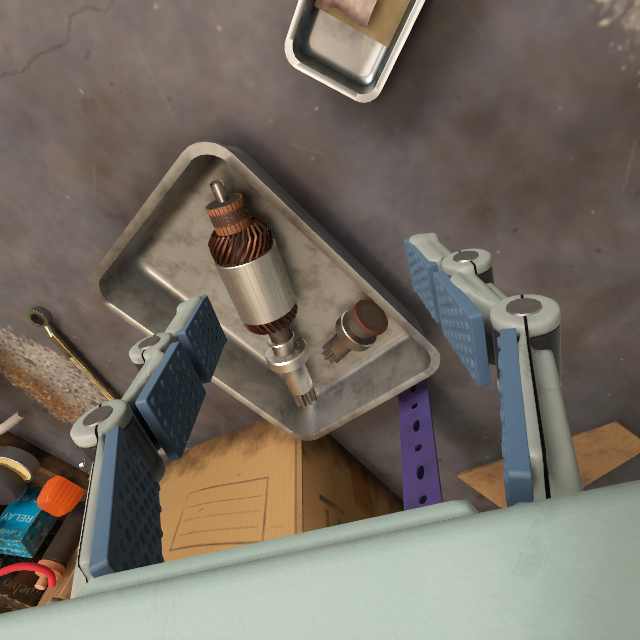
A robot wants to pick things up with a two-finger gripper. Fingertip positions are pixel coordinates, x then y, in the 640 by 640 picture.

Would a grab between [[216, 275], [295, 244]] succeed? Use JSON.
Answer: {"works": true}

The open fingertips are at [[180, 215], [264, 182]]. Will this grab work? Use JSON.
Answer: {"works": false, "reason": "off_balance"}

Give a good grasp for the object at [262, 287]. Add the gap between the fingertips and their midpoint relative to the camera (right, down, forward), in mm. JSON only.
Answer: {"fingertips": [[214, 263], [291, 246]], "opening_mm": 72, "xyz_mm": [-58, -55, 358]}

